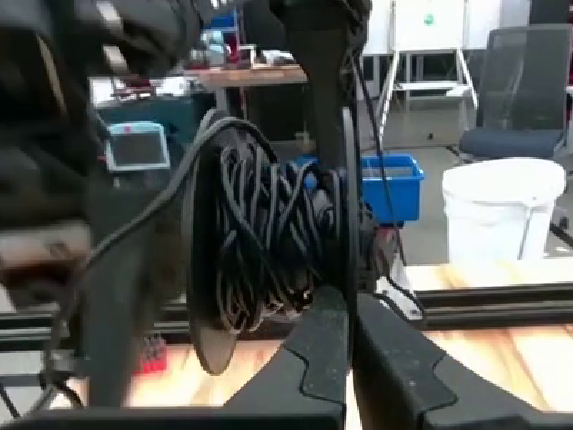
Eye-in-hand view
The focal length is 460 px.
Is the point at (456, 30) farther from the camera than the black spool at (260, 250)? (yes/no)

yes

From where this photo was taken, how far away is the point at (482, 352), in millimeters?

approx. 536 mm

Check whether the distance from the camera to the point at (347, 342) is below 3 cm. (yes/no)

no

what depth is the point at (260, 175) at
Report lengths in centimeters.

approx. 12.4 cm

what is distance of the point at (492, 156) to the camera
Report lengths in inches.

approx. 96.0 in

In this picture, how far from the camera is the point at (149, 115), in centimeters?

approx. 227.0 cm

